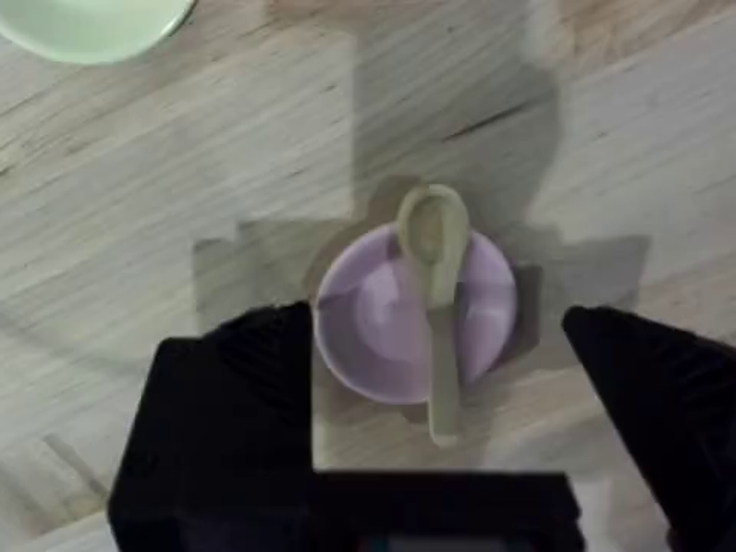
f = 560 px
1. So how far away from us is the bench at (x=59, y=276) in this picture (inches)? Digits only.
8.0
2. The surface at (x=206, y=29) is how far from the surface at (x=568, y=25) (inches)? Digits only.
4.9
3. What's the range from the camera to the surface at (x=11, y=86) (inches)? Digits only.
7.0
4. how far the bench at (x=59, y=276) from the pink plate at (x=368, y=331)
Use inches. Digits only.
4.8
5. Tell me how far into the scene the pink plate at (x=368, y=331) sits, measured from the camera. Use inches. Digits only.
9.0
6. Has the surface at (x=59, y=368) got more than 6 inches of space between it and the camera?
Yes.
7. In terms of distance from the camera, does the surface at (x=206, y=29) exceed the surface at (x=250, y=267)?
No.
